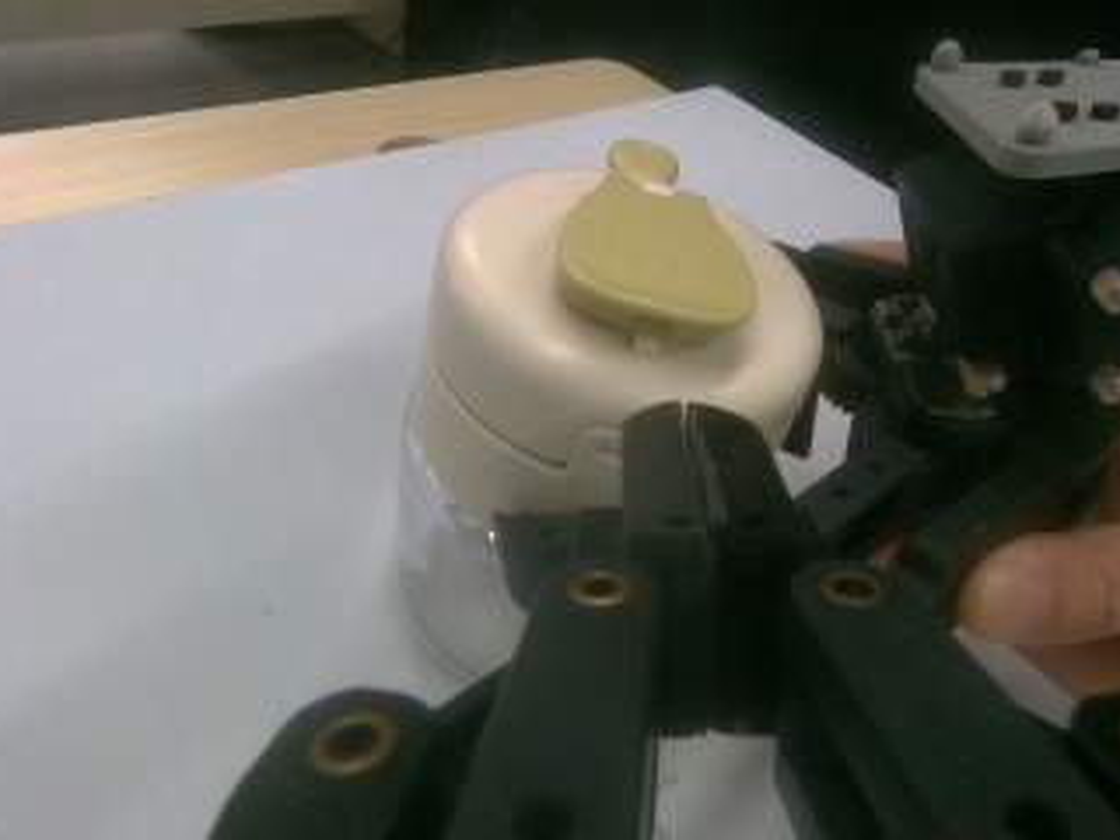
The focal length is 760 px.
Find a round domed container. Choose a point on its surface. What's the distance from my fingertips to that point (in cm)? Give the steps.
Where the fingertips would meet: pixel (673, 470), depth ≈ 11.4 cm
Round domed container: pixel (621, 306), depth ≈ 12.1 cm
Forward = object depth − fingertip depth = 12.1 − 11.4 = 0.7 cm
Right of the fingertips ≈ -0.8 cm
Down from the fingertips ≈ -2.6 cm
Distance = √(forward² + right² + down²) = √(0.7² + (-0.8)² + (-2.6)²) = 2.8 cm
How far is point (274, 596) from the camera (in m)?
0.202
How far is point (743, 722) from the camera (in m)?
0.082
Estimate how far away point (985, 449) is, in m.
0.144
